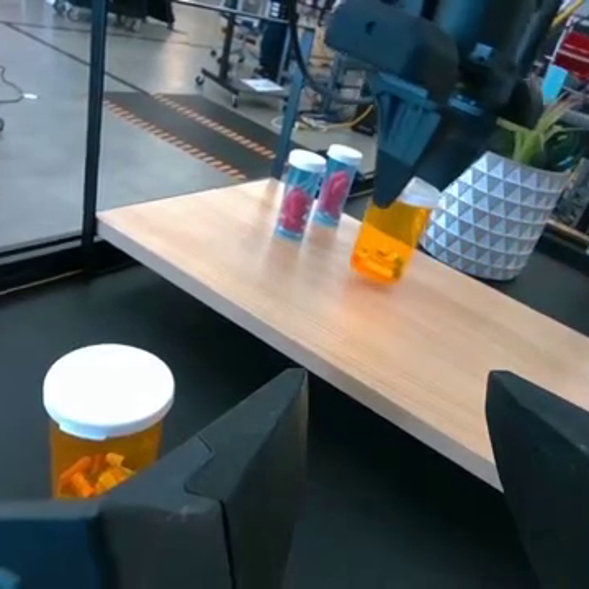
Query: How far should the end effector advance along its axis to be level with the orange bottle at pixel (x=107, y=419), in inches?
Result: Around 2.3 inches forward.
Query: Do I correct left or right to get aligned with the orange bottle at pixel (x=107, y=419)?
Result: Left, no doubt.
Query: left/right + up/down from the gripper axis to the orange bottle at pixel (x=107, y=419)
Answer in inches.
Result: Shift 3.7 inches left and 1.7 inches down.
